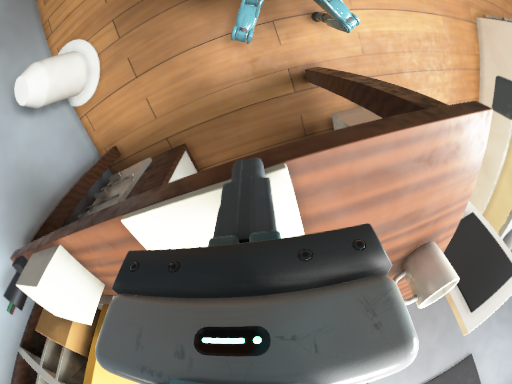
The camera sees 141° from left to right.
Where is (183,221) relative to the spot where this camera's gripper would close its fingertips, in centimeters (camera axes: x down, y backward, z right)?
(4.1, -3.9, -6.6)

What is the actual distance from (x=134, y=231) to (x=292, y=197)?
17.0cm

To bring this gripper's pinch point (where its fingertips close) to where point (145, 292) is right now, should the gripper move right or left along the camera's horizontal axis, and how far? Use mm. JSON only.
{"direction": "left", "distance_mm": 32}

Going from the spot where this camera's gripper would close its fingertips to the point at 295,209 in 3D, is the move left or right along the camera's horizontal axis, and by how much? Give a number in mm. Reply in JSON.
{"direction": "right", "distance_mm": 41}

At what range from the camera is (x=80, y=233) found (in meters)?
0.214

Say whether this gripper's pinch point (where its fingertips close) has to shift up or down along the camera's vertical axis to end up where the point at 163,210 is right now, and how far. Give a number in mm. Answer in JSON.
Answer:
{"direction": "down", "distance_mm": 30}

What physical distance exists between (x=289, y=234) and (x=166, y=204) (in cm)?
12.6

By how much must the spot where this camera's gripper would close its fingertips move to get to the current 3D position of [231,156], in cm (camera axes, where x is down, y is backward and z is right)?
(-16.0, -84.4, -11.5)

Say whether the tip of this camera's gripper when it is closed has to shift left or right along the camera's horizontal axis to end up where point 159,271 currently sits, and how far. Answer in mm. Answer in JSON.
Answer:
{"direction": "left", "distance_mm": 29}

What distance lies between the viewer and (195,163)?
0.996 metres

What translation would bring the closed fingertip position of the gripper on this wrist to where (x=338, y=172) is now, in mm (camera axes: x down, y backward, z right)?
(-6, -28, 80)

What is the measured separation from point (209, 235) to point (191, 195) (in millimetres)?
50

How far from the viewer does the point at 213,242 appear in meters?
0.082

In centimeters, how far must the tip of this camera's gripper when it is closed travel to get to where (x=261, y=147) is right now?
84.9

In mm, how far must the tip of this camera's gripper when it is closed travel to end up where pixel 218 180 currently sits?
42

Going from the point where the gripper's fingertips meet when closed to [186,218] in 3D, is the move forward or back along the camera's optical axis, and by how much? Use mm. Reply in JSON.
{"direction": "forward", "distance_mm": 37}

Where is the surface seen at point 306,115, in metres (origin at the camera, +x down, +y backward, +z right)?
(-0.350, -0.891, 0.231)

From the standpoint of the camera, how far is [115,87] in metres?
0.730

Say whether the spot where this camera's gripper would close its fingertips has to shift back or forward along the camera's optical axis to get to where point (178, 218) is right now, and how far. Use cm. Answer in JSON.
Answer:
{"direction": "forward", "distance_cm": 3.7}

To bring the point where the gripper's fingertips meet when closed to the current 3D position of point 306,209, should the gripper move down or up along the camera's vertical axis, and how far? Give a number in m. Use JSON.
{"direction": "down", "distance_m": 0.030}
